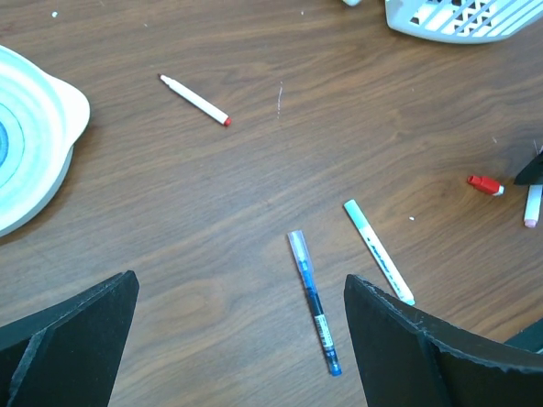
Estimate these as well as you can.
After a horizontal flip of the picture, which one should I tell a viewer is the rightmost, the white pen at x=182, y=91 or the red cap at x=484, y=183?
the white pen
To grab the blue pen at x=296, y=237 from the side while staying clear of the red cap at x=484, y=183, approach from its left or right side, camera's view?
left
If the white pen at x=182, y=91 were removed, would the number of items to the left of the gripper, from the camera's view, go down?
yes
